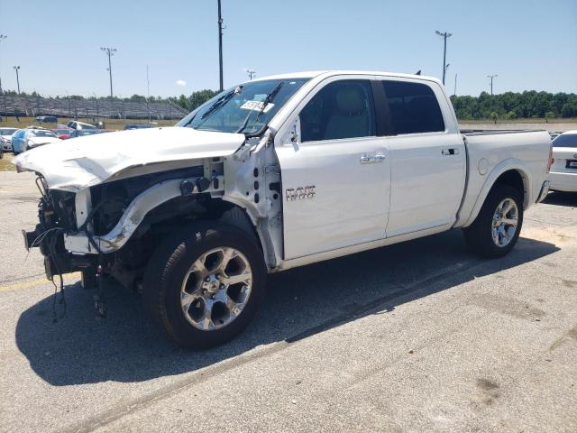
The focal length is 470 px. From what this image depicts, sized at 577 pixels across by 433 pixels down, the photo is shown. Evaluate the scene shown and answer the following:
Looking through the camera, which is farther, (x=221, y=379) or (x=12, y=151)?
(x=12, y=151)

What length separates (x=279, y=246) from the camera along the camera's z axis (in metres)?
3.78

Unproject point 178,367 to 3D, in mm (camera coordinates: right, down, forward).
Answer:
(-747, 1030, 3229)

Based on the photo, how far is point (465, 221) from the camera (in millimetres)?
5223

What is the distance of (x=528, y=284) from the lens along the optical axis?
15.7 ft

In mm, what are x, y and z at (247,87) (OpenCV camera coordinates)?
(-399, -1249, 4602)

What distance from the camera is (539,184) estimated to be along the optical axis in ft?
19.4

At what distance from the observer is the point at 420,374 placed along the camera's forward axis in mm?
3119

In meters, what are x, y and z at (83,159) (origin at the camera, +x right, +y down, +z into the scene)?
(-1.33, -0.37, 3.07)

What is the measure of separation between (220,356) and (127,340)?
773mm

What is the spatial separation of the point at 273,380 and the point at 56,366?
1499 millimetres

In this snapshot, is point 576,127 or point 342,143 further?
point 576,127

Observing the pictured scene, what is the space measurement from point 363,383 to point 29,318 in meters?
2.84

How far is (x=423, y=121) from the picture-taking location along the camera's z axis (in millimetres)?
4754

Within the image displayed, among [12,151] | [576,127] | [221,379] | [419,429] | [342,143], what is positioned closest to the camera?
[419,429]

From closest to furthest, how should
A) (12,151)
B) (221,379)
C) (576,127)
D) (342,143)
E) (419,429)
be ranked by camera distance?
1. (419,429)
2. (221,379)
3. (342,143)
4. (12,151)
5. (576,127)

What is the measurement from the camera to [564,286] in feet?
15.6

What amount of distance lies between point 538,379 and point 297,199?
80.7 inches

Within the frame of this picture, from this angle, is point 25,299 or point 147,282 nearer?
point 147,282

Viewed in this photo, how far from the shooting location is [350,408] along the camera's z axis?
2764 mm

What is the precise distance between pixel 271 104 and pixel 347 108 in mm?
692

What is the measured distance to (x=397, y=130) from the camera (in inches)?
175

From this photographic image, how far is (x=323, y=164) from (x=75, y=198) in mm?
1858
